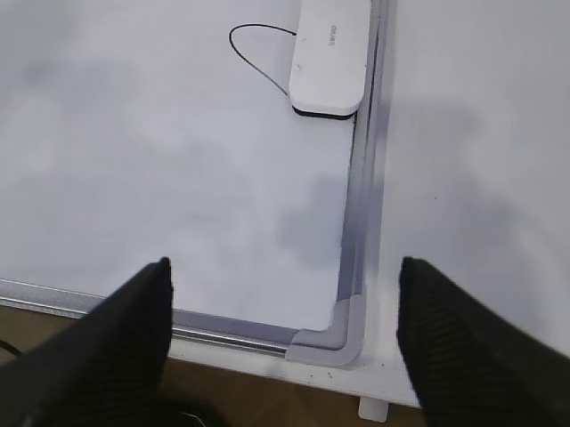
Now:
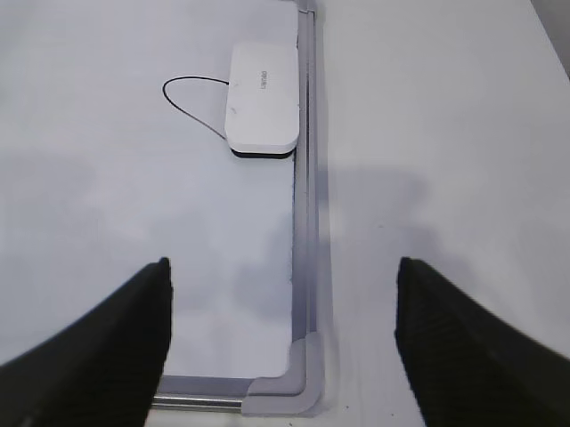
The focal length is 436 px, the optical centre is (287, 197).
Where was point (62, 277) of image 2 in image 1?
[132, 216]
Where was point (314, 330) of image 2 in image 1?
[359, 293]
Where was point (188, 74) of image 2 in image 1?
[256, 21]
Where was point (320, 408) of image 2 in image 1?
[357, 363]
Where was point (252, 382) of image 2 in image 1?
[297, 332]
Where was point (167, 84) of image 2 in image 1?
[234, 31]
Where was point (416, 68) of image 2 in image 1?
[495, 30]
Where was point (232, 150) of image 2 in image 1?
[294, 108]
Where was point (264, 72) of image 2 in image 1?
[333, 27]
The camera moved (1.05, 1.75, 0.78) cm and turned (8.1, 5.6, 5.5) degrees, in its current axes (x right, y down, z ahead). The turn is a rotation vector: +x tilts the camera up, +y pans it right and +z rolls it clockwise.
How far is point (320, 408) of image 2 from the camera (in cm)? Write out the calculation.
In image 1: (357, 363)
Lens distortion: small
With the camera's turn undone = (357, 363) rotated by (-8.1, -5.6, -5.5) degrees = (336, 429)
Disparity in y = 429 - 408 = 21 px
Pixels from centre = 429 - 197 = 232 px
Depth = (focal length * move down - pixels from centre * move ahead) / disparity = (436 * 1.75 - 232 * 0.78) / 21 = (763 - 180.96) / 21 = 582.04 / 21 = 27.7 cm
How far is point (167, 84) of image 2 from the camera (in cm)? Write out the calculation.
In image 1: (234, 31)
Lens distortion: small
With the camera's turn undone = (234, 31) rotated by (-8.1, -5.6, -5.5) degrees = (181, 104)
Disparity in y = 104 - 84 = 20 px
Pixels from centre = 104 - 197 = -93 px
Depth = (focal length * move down - pixels from centre * move ahead) / disparity = (436 * 1.75 - (-93) * 0.78) / 20 = (763 - (-72.54)) / 20 = 835.54 / 20 = 41.8 cm
